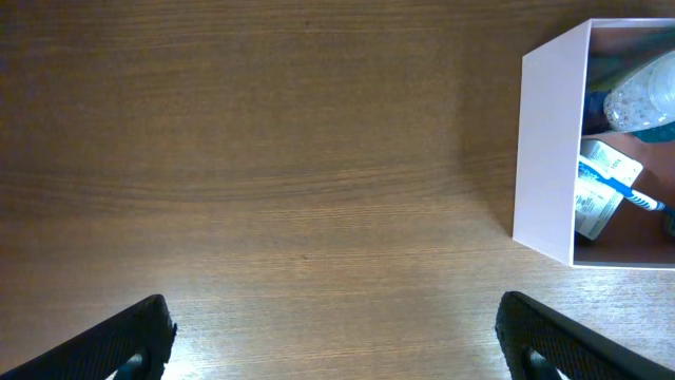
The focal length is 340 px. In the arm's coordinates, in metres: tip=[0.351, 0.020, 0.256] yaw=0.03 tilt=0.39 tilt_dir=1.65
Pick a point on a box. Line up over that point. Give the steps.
Box: pixel (634, 246)
Where the gripper would land: (343, 207)
Gap right in the picture ≈ 0.298 m
Gap up in the picture ≈ -0.035 m
Picture right, in the arm's axes = (cos(yaw), sin(yaw)) = (cos(0.03), sin(0.03)) = (1.000, 0.030)
Picture up, in the arm's axes = (-sin(yaw), cos(yaw)) = (-0.030, 1.000)
Move = gap right × picture right + gap up × picture up = 0.298 × (1.000, 0.030) + (-0.035) × (-0.030, 1.000) = (0.299, -0.026) m
Goal = tip + move = (0.351, 0.020) + (0.299, -0.026) = (0.650, -0.006) m
Distance to move = √(0.299² + (-0.026)²) = 0.300 m
Lined up before the move (within 0.02 m)? 0.300 ≥ 0.02, so no
